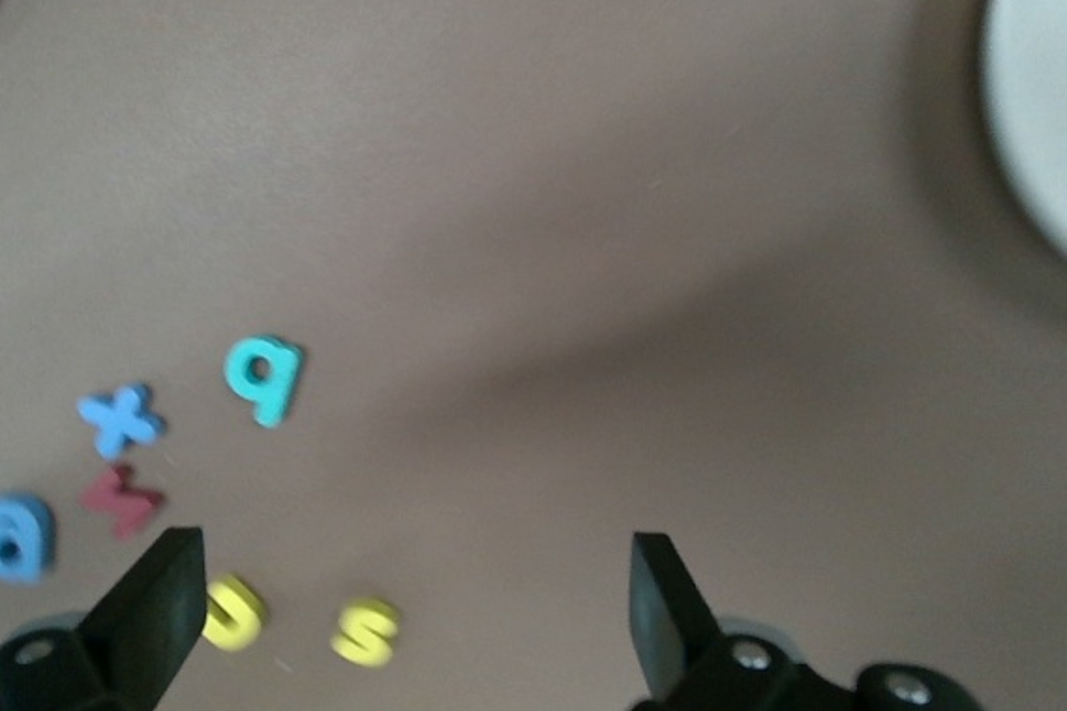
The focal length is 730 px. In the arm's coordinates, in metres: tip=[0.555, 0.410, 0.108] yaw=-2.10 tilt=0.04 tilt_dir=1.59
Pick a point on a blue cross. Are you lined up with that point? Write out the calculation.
Blue cross: at (122, 417)
Spot straight below the gripper: (451, 396)
Offset right in the picture ≈ -0.125 m
Offset up in the picture ≈ -0.005 m
Picture right, in the arm's axes = (cos(yaw), sin(yaw)) = (cos(-2.10), sin(-2.10)) = (-0.505, -0.863)
Picture up, in the arm's axes = (-sin(yaw), cos(yaw)) = (0.863, -0.505)
Move = offset right × picture right + offset up × picture up = -0.125 × (-0.505, -0.863) + (-0.005) × (0.863, -0.505) = (0.059, 0.110) m
New position = tip + move = (0.555, 0.410) + (0.059, 0.110) = (0.614, 0.520) m
Distance to move = √(0.059² + 0.110²) = 0.125 m
Lined up (within 0.02 m)? 0.125 ≥ 0.02, so no
